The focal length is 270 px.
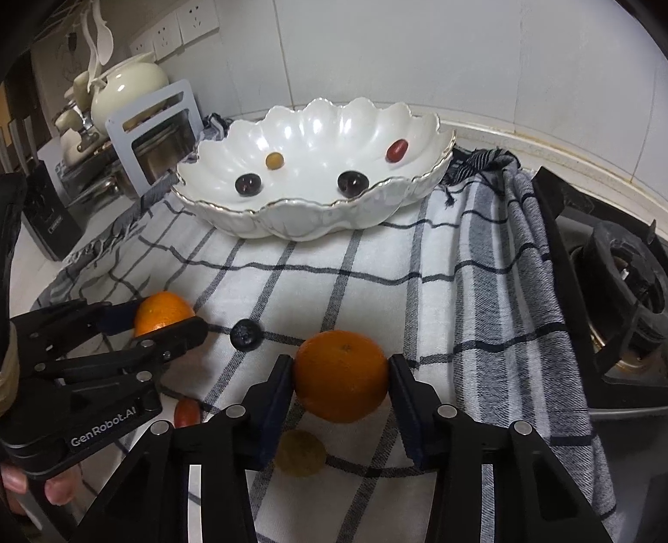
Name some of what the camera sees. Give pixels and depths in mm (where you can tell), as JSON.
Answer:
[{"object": "yellowish-green wrinkled fruit", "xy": [300, 453], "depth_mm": 103}, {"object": "black gas stove", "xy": [625, 303]}]

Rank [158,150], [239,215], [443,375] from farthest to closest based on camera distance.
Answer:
1. [158,150]
2. [239,215]
3. [443,375]

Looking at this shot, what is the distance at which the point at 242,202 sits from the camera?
270mm

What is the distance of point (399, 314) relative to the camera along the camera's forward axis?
16.6 cm

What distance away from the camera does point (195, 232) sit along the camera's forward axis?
0.262 meters

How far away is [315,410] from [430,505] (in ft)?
0.265

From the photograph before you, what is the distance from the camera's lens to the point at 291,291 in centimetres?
19.4

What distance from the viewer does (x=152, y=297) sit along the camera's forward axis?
0.141 meters

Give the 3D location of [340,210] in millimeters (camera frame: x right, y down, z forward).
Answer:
(4, -38, 162)

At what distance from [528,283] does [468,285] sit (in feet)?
0.136

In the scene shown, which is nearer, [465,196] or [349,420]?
[349,420]

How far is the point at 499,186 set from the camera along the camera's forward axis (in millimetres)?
233

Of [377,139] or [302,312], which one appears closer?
[302,312]

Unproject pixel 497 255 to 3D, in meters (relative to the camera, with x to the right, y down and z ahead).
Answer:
(0.129, -0.014, 0.183)

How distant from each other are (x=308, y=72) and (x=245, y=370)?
0.401m

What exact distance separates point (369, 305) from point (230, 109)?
1.466 feet

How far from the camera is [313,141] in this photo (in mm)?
336

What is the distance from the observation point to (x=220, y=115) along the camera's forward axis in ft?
1.355
